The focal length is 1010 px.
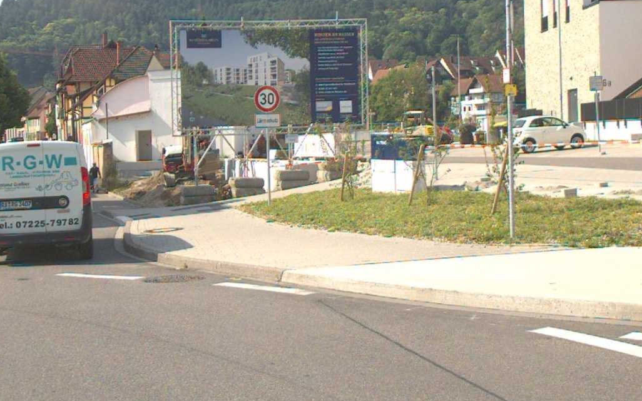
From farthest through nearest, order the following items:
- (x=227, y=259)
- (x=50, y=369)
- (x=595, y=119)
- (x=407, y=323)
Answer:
(x=595, y=119)
(x=227, y=259)
(x=407, y=323)
(x=50, y=369)

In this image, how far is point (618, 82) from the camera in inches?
2401

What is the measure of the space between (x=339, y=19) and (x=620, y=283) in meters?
24.6

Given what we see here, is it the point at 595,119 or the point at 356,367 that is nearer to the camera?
the point at 356,367

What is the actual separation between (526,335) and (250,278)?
4.66 meters

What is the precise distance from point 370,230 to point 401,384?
334 inches

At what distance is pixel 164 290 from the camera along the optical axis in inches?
448

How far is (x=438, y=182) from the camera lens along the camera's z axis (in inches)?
911

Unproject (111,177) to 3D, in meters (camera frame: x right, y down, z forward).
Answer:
(-11.95, -1.25, 56.98)

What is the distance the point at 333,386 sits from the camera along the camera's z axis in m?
6.73

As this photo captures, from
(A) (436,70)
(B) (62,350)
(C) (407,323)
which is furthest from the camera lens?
(A) (436,70)

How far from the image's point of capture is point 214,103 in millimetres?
32851

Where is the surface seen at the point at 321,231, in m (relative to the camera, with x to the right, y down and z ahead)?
(0.01, 0.45, 15.66)

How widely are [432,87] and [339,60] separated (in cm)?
883

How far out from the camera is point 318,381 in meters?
6.80

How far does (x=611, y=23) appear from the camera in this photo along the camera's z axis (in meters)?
60.8

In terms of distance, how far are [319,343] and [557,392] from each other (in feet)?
7.68

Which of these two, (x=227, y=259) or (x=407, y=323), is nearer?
(x=407, y=323)

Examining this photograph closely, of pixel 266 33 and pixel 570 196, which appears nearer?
pixel 570 196

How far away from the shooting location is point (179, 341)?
8.15m

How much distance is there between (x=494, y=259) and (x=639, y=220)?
3555mm

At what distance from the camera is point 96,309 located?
9899 millimetres

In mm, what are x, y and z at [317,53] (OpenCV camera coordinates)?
(-119, -4675, 33591)
